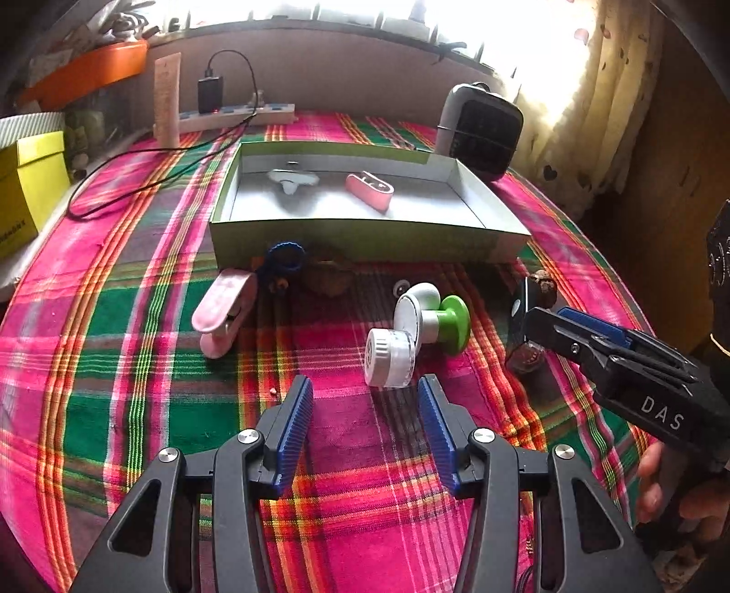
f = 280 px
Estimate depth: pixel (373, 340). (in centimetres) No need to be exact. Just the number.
12
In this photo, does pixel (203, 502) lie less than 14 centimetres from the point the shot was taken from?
yes
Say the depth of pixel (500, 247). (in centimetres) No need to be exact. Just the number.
21
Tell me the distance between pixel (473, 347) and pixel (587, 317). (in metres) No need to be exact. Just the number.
0.08
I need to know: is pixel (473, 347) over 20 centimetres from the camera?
no
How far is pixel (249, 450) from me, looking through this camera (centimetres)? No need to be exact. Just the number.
7
